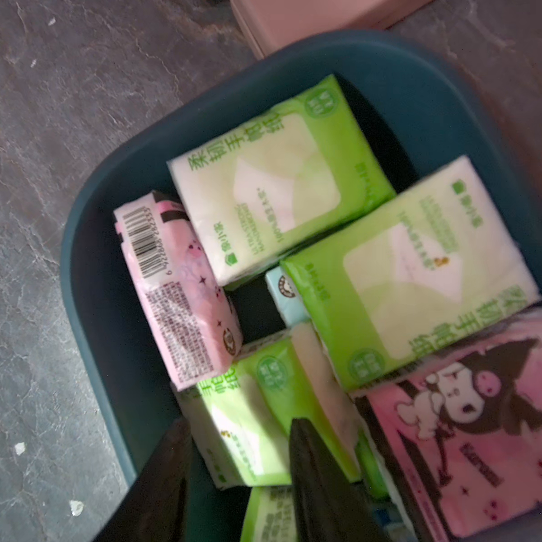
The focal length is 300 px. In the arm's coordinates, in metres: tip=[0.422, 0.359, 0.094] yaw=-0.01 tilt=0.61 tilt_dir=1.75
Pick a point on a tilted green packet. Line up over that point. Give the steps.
Tilted green packet: pixel (239, 422)
Spot straight below the gripper: (245, 411)
Offset right in the picture ≈ -0.004 m
Offset up in the picture ≈ -0.006 m
Picture right, in the arm's axes = (cos(yaw), sin(yaw)) = (cos(-0.01), sin(-0.01)) = (1.000, -0.010)
Picture up, in the arm's axes = (-sin(yaw), cos(yaw)) = (0.010, 1.000)
Move = offset right × picture right + offset up × picture up = -0.004 × (1.000, -0.010) + (-0.006) × (0.010, 1.000) = (-0.004, -0.006) m
New position = tip + move = (0.422, 0.359) + (-0.004, -0.006) = (0.418, 0.353) m
Length of the move = √((-0.004)² + (-0.006)²) = 0.007 m
Lined up before moving (within 0.02 m)? 0.007 < 0.02, so yes
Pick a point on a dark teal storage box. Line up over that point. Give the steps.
Dark teal storage box: pixel (90, 211)
Spot straight below the gripper: (245, 411)
Offset right in the picture ≈ -0.062 m
Offset up in the picture ≈ 0.072 m
Picture right, in the arm's axes = (cos(yaw), sin(yaw)) = (cos(-0.01), sin(-0.01)) = (1.000, -0.010)
Picture up, in the arm's axes = (-sin(yaw), cos(yaw)) = (0.010, 1.000)
Move = offset right × picture right + offset up × picture up = -0.062 × (1.000, -0.010) + 0.072 × (0.010, 1.000) = (-0.061, 0.073) m
New position = tip + move = (0.422, 0.359) + (-0.061, 0.073) = (0.361, 0.432) m
Length of the move = √((-0.061)² + 0.073²) = 0.095 m
Lined up before moving (within 0.02 m)? 0.095 ≥ 0.02, so no
